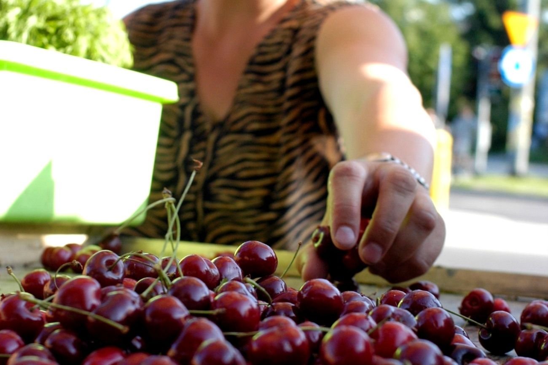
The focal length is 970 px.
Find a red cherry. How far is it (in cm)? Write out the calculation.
Pixel: (117, 313)
Edges: (95, 339), (137, 294)
Span in pixels = sqrt((137 - 95)^2 + (339 - 294)^2) = 62 px
Physical span: about 2.5 cm
Distance = focal length * physical span / span in pixels = 970 * 2.5 / 62 = 39.1 cm
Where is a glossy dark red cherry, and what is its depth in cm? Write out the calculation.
Pixel: (76, 299)
Edges: (62, 325), (91, 277)
Span in pixels = sqrt((91 - 62)^2 + (325 - 277)^2) = 56 px
Physical span: about 2.3 cm
Distance = focal length * physical span / span in pixels = 970 * 2.3 / 56 = 39.8 cm
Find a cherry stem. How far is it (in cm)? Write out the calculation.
Pixel: (74, 310)
Edges: (20, 295), (128, 328)
Span in pixels = sqrt((128 - 20)^2 + (328 - 295)^2) = 113 px
Physical span: about 4.6 cm
Distance = focal length * physical span / span in pixels = 970 * 4.6 / 113 = 39.5 cm
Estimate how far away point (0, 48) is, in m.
0.595
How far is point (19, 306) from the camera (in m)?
0.431
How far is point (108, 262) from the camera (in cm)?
45.6
